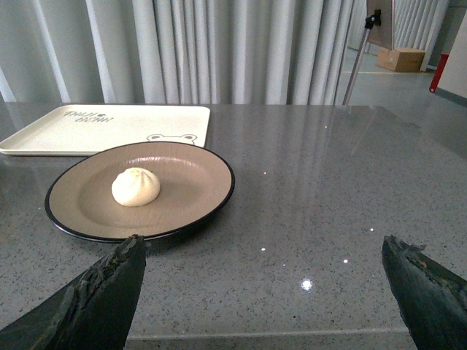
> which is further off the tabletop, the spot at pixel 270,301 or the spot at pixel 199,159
The spot at pixel 199,159
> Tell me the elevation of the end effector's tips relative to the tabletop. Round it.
17 centimetres
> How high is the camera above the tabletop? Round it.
24 centimetres
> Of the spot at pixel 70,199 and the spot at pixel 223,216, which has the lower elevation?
The spot at pixel 223,216
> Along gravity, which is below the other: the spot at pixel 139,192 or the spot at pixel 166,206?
The spot at pixel 166,206
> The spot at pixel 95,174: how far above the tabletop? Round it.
3 centimetres
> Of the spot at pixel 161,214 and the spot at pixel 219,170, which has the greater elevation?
The spot at pixel 219,170
